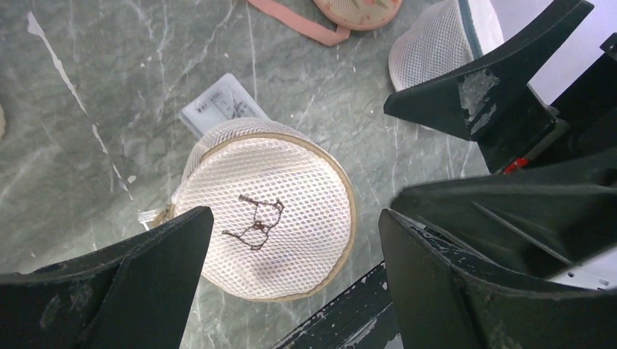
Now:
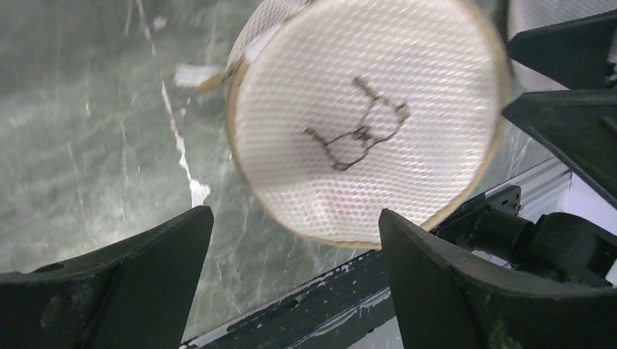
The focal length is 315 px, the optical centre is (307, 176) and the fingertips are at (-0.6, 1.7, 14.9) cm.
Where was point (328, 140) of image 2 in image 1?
[239, 234]
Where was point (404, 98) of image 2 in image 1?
[276, 198]
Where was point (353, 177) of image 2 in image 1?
[267, 252]
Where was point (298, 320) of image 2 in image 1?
out of view
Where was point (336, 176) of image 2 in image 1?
[255, 254]
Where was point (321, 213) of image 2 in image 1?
[255, 281]
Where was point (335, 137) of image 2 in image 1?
[242, 231]
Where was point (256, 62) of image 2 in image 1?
[177, 204]
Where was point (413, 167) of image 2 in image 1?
[302, 237]
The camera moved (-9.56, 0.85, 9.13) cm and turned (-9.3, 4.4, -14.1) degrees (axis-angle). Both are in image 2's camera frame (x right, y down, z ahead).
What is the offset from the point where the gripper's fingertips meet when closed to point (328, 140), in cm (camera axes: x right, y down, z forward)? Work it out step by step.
Match in image 1: (239, 234)
Lens distortion: small
Corrected for the turn = (239, 234) rotated by (9.3, -4.4, 14.1) degrees = (208, 162)
Disparity in x = 208 - 328 = -120 px
Pixels from centre = 208 - 307 = -99 px
Depth = (focal length * move right - pixels from centre * move ahead) / disparity = (315 * (-9.56) - (-99) * 9.13) / (-120) = (-3011.4 - (-903.87)) / (-120) = -2107.53 / (-120) = 17.6 cm
Right of the camera = (x - centre x) * depth / focal length = (328 - 307) * 17.6 / 315 = 1.2 cm
Down from the camera = (y - centre y) * depth / focal length = (140 - 176) * 17.6 / 315 = -2.0 cm
From the fingertips = (right, down, depth) - fingertips = (1.2, -2.0, 17.6) - (-0.6, 1.7, 14.9) = (1.8, -3.7, 2.7) cm
Between the fingers? no
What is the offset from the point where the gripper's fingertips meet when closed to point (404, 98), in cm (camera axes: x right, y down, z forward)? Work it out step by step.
Match in image 1: (276, 198)
Lens distortion: small
Corrected for the turn = (276, 198) rotated by (9.3, -4.4, 14.1) degrees = (253, 136)
Disparity in x = 253 - 404 = -151 px
Pixels from centre = 253 - 307 = -54 px
Depth = (focal length * move right - pixels from centre * move ahead) / disparity = (315 * (-9.56) - (-54) * 9.13) / (-151) = (-3011.4 - (-493.02)) / (-151) = -2518.38 / (-151) = 16.7 cm
Right of the camera = (x - centre x) * depth / focal length = (404 - 307) * 16.7 / 315 = 5.1 cm
Down from the camera = (y - centre y) * depth / focal length = (98 - 176) * 16.7 / 315 = -4.1 cm
From the fingertips = (right, down, depth) - fingertips = (5.1, -4.1, 16.7) - (-0.6, 1.7, 14.9) = (5.7, -5.8, 1.8) cm
Between the fingers? no
